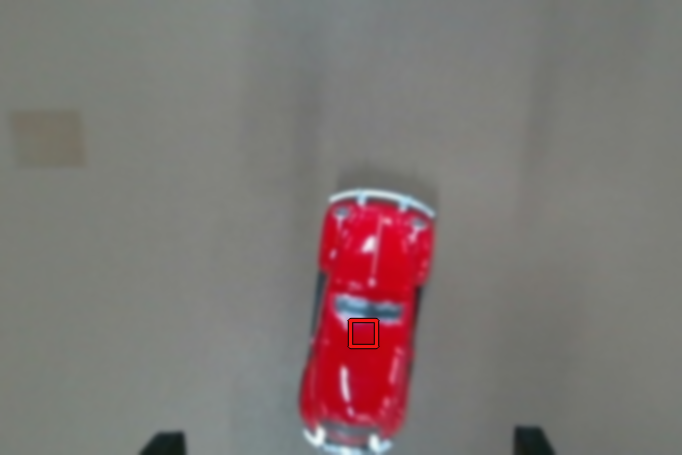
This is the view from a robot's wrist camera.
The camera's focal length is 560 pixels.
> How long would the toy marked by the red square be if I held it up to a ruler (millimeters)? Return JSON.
{"estimate_mm": 116}
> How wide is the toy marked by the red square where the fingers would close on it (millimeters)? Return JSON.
{"estimate_mm": 41}
